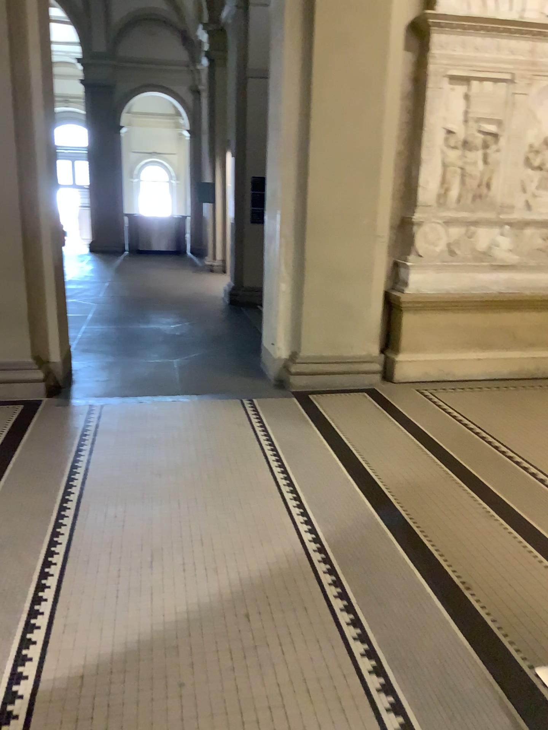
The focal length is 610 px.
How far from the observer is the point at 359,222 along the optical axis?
4.76 metres

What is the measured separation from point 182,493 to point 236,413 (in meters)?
1.24

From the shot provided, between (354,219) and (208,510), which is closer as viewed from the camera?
(208,510)

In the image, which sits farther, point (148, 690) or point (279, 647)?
point (279, 647)

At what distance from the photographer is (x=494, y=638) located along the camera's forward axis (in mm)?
2172

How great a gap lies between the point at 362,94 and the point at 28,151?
8.01ft

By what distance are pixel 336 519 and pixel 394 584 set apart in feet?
1.82

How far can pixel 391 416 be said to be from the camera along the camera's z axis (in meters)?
4.42

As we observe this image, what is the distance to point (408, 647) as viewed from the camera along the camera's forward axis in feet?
6.99

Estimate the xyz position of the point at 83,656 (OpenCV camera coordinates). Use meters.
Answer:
(-0.64, 1.01, 2.05)

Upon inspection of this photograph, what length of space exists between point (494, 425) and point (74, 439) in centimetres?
286

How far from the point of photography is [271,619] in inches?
88.7

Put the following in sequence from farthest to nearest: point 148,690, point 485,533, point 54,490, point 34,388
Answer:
point 34,388 > point 54,490 > point 485,533 > point 148,690

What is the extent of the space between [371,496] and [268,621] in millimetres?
1147

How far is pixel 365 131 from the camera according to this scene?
456cm

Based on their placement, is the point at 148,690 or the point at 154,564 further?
the point at 154,564

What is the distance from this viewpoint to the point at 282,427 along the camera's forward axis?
4.15 metres

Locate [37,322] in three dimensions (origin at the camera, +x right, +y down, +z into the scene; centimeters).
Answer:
(-175, -26, 451)

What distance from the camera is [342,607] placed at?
2314 mm

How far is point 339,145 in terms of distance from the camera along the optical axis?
181 inches

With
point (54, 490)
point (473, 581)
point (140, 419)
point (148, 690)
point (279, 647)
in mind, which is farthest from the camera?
point (140, 419)

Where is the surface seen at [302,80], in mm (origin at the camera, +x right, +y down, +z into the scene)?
(223, -2087, 4562)

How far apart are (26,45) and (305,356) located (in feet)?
9.80
